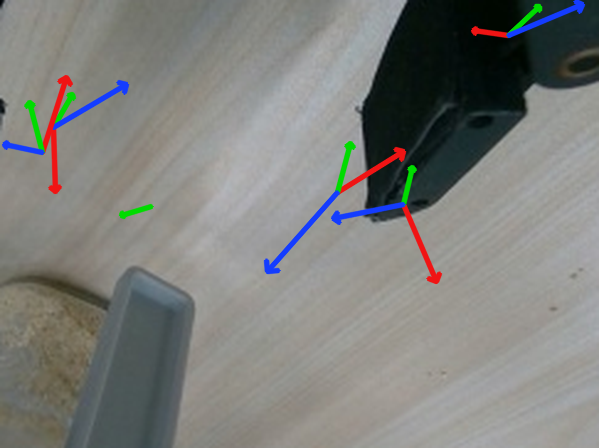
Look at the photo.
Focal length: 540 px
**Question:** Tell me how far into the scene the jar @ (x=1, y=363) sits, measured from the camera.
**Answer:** 13.5cm

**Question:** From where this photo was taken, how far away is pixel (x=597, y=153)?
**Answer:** 15.6cm

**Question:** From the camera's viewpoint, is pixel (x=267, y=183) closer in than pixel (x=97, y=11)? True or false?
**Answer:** false

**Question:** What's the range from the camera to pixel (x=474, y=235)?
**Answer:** 16.9cm

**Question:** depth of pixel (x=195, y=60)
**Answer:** 13.0cm

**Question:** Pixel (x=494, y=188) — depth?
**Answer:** 16.0cm

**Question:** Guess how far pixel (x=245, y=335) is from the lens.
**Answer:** 18.8cm

